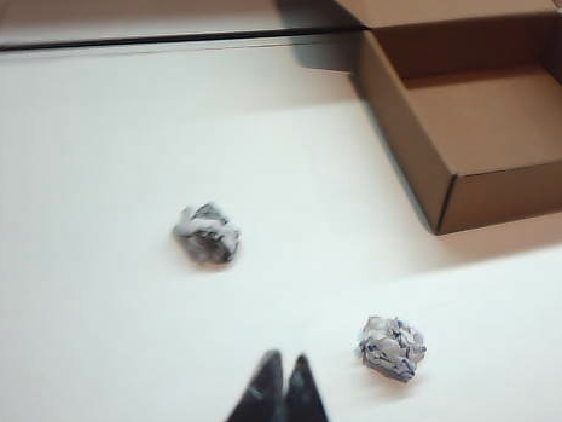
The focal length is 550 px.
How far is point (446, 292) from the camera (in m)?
0.364
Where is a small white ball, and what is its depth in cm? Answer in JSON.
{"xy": [392, 346], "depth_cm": 30.8}
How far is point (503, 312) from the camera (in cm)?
35.6
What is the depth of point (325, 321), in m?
0.344
